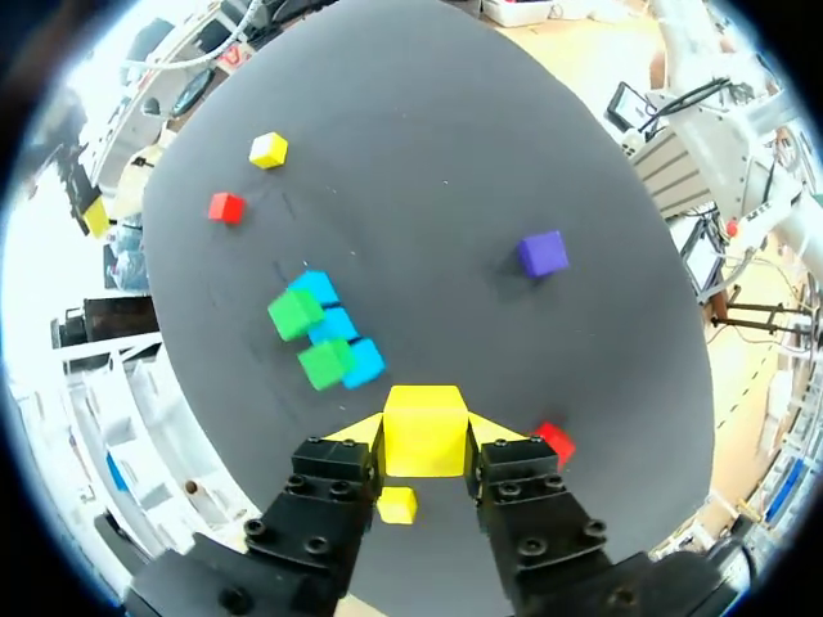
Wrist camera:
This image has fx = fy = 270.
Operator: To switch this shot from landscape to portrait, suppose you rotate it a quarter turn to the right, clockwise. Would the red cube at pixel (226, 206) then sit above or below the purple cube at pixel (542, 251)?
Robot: Above
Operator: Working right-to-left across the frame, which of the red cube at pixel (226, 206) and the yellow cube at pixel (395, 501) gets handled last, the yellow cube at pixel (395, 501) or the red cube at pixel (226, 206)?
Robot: The red cube
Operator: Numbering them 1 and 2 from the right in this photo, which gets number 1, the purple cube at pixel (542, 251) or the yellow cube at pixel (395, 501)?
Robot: The purple cube
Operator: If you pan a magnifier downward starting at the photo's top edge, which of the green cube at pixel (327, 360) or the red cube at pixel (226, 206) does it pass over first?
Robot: The red cube
